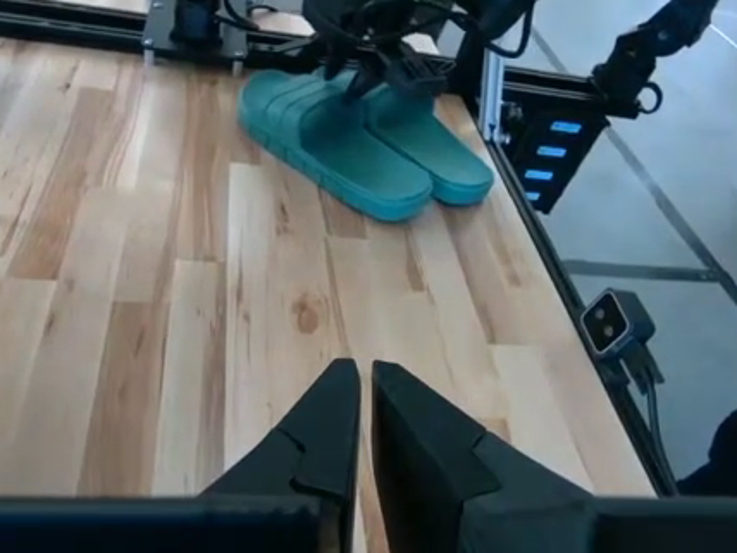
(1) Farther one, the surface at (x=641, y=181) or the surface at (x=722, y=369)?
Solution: the surface at (x=641, y=181)
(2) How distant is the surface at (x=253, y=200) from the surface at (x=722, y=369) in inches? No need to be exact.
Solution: roughly 66 in
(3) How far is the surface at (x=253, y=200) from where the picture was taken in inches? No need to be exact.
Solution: roughly 22 in
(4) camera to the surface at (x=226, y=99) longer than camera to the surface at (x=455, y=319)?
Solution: yes
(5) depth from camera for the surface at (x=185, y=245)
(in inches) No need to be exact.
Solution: roughly 19 in
